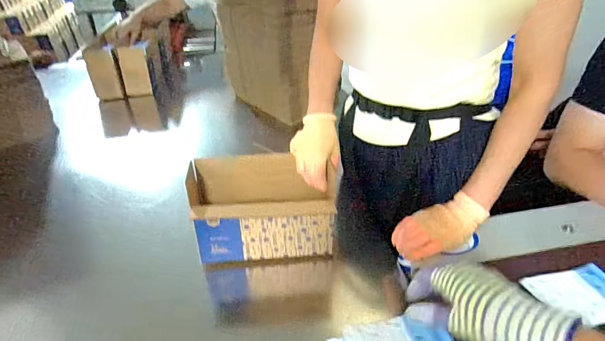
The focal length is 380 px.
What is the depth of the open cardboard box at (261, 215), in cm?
69.4
